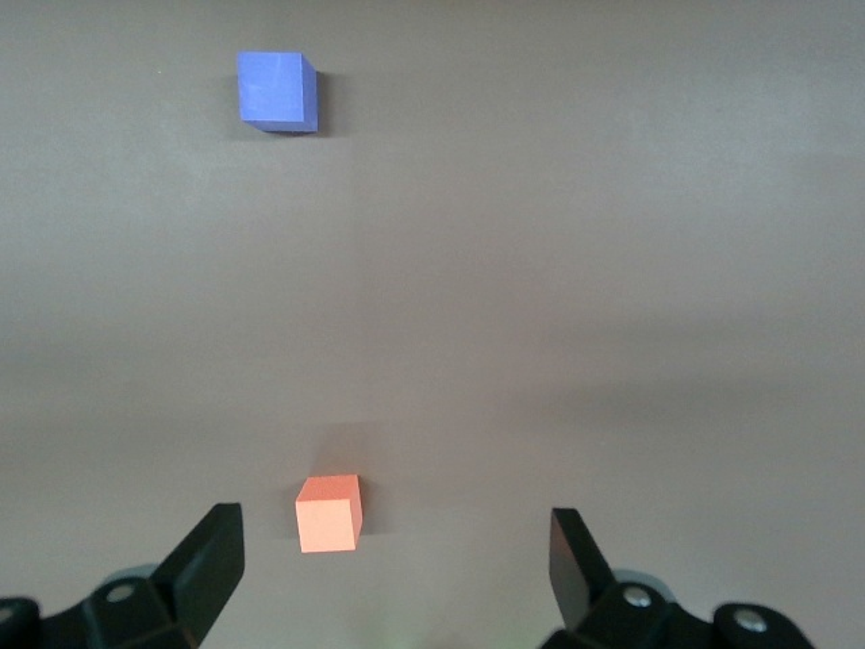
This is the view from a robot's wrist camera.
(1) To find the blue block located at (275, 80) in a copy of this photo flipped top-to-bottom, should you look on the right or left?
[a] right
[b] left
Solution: b
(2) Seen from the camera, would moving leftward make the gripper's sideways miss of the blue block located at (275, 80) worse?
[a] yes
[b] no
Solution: b
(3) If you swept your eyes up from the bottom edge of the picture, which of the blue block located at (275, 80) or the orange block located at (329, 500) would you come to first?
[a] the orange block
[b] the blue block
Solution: a
